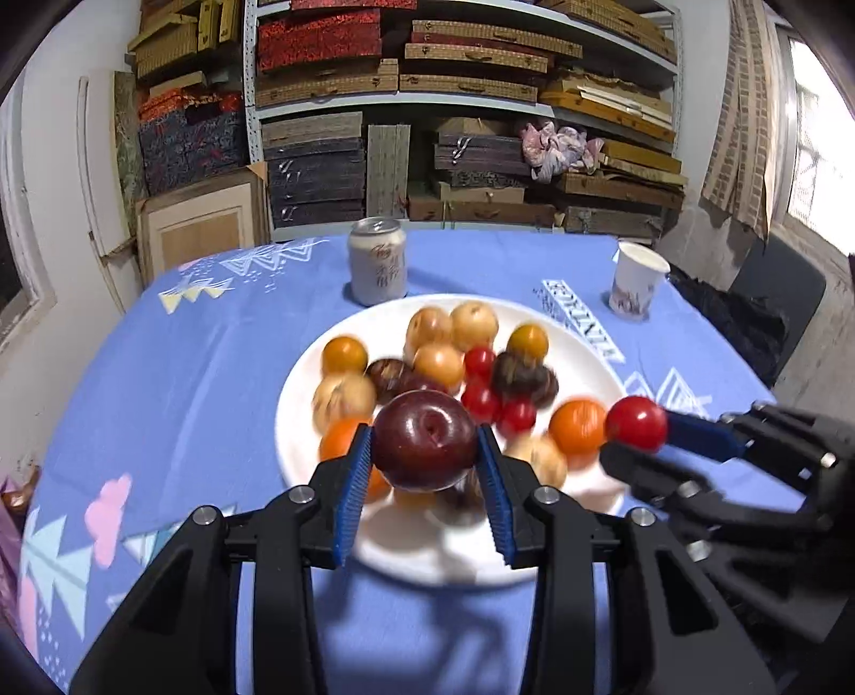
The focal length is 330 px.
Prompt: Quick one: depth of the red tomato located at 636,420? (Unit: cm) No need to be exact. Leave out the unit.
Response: 12

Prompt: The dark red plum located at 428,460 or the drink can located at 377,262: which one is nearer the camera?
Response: dark red plum

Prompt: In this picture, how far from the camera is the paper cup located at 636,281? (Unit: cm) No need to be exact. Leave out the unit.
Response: 33

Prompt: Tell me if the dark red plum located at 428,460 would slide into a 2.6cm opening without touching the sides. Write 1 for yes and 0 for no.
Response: 0

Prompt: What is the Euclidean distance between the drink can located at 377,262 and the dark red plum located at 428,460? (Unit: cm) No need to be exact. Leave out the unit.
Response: 27

